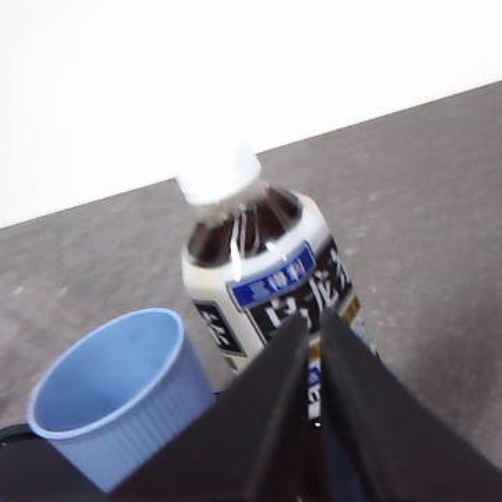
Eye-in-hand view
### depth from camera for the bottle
About 221 mm.

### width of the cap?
About 20 mm.

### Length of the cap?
About 30 mm.

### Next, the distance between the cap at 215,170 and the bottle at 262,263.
About 37 mm.

